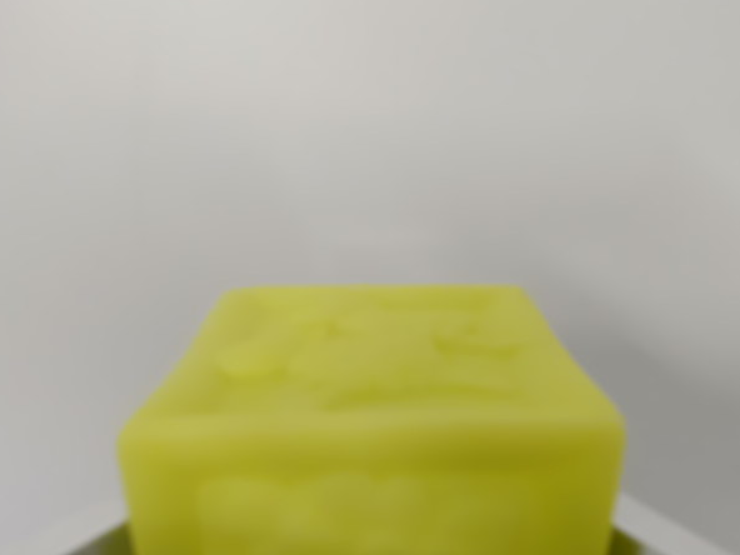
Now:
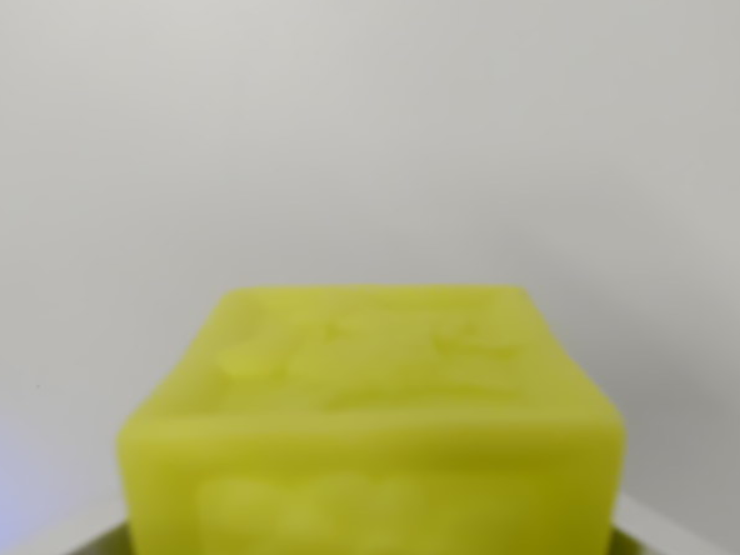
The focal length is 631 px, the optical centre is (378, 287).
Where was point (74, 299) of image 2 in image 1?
out of view
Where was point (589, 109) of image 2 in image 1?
[736, 111]
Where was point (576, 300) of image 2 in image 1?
[699, 416]
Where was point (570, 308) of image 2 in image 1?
[688, 427]
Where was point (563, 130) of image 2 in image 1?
[691, 146]
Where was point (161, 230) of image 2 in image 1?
[28, 309]
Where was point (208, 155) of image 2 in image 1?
[98, 189]
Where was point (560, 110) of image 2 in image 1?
[688, 113]
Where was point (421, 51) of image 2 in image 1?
[455, 13]
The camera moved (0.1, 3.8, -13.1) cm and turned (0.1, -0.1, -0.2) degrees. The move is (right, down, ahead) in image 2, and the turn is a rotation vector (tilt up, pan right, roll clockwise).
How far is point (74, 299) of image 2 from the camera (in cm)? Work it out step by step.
In image 1: out of view, so can't triangulate
Depth ~ 35.1 cm
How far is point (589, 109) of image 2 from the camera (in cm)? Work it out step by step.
In image 1: (736, 111)
Lens distortion: small
With the camera's turn undone = (736, 111) rotated by (-0.1, 0.1, 0.2) degrees = (738, 113)
Parallax in x = 738 - 589 = 149 px
Pixels from centre = 738 - 378 = 360 px
Depth = (focal length * move right - pixels from centre * move ahead) / parallax = (631 * 0.1 - 360 * (-13.1)) / 149 = (63.1 - (-4716)) / 149 = 4779.1 / 149 = 32.1 cm
